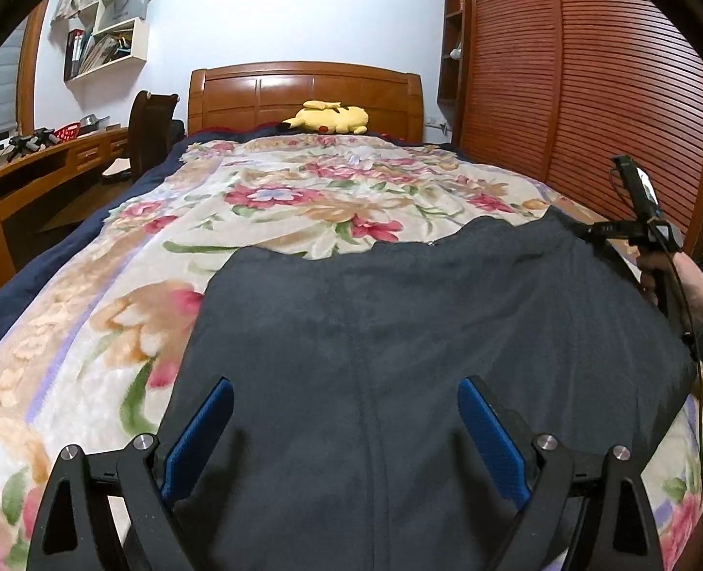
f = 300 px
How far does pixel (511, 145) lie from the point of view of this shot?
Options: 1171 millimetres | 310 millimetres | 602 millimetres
1171 millimetres
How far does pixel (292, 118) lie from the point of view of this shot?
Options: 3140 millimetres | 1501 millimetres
1501 millimetres
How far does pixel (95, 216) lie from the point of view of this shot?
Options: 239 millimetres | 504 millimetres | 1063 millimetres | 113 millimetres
504 millimetres
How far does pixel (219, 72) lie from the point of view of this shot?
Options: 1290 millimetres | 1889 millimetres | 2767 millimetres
1290 millimetres
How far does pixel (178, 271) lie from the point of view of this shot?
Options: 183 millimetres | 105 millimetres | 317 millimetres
317 millimetres
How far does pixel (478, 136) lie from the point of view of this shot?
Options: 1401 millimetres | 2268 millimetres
1401 millimetres
